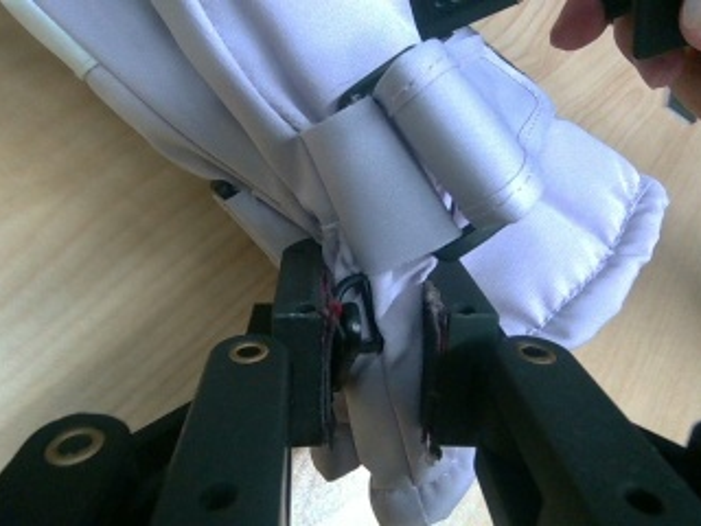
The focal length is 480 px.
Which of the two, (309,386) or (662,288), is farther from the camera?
(662,288)

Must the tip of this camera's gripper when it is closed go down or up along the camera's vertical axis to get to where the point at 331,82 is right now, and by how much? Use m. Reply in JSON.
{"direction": "up", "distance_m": 0.039}

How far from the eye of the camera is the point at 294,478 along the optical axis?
0.143 meters

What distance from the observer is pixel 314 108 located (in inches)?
3.33

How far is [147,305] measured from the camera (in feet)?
0.489

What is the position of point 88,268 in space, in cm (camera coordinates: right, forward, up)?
(-8.4, 14.7, -0.2)

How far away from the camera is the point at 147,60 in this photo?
8.9cm

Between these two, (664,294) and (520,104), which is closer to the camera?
(520,104)

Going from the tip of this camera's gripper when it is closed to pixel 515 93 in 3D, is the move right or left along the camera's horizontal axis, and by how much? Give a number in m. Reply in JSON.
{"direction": "right", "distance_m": 0.039}

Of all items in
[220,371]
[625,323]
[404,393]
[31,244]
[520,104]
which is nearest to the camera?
[220,371]

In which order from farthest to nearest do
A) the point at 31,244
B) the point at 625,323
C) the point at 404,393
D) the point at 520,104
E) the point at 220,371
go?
the point at 625,323 > the point at 31,244 > the point at 520,104 > the point at 404,393 > the point at 220,371

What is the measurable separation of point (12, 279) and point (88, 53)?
0.084m

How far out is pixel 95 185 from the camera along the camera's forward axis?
159 mm

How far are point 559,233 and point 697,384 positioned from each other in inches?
5.68

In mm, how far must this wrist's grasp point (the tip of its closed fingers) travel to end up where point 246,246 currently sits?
71

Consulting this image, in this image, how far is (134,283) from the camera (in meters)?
0.150

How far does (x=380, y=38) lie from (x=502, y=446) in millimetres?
71

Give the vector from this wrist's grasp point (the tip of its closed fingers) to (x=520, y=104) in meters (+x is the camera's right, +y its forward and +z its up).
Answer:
(0.040, 0.008, 0.047)

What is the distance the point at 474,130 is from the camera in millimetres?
78

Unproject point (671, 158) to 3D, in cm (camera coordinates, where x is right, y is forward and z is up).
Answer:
(18.9, 29.2, 6.1)

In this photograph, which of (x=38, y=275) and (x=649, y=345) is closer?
(x=38, y=275)

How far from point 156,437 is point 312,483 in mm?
91

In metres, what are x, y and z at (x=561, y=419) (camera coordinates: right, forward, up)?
(0.026, 0.061, -0.019)

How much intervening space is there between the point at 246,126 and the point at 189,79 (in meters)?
0.016

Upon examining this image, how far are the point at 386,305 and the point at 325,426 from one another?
0.080 feet

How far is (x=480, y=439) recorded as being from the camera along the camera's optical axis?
8.1 centimetres

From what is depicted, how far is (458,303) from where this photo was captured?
82 mm
